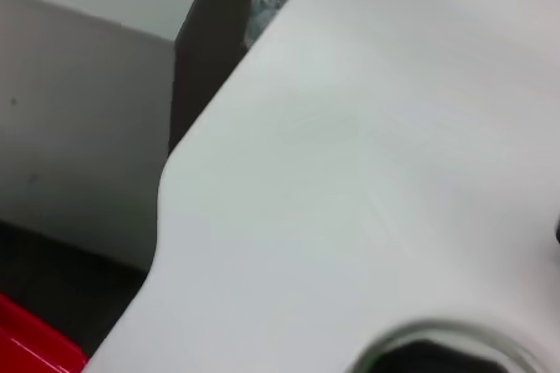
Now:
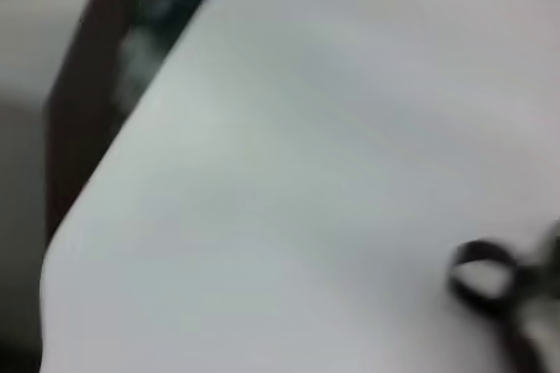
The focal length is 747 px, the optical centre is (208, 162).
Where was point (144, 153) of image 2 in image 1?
[258, 87]
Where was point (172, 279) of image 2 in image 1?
[276, 206]
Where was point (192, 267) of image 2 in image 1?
[296, 196]
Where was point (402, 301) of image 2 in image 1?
[505, 248]
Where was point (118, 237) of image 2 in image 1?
[228, 163]
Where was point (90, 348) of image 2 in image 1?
[196, 260]
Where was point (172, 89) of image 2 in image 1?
[291, 28]
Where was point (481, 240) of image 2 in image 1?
out of view
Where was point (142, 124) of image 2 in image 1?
[260, 59]
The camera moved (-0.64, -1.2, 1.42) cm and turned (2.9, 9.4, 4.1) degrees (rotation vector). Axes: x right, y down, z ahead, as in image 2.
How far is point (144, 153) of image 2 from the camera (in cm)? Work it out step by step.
Same point in image 1: (258, 87)
Lens distortion: small
Corrected for the turn = (258, 87) rotated by (-2.9, -9.4, -4.1) degrees = (131, 126)
Parallax in y = 126 − 153 = -27 px
Pixels from centre = 126 − 162 = -36 px
Depth = (focal length × move down − pixels from centre × move ahead) / parallax = (747 × (-1.2) − (-36) × 1.42) / (-27) = (-896.4 − (-51.12)) / (-27) = -845.28 / (-27) = 31.3 cm
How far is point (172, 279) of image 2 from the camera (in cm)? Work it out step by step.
Same point in image 1: (276, 206)
Lens distortion: small
Corrected for the turn = (276, 206) rotated by (-2.9, -9.4, -4.1) degrees = (158, 243)
Parallax in y = 243 − 279 = -36 px
Pixels from centre = 243 − 162 = 81 px
Depth = (focal length × move down − pixels from centre × move ahead) / parallax = (747 × (-1.2) − 81 × 1.42) / (-36) = (-896.4 − 115.02) / (-36) = -1011.42 / (-36) = 28.1 cm
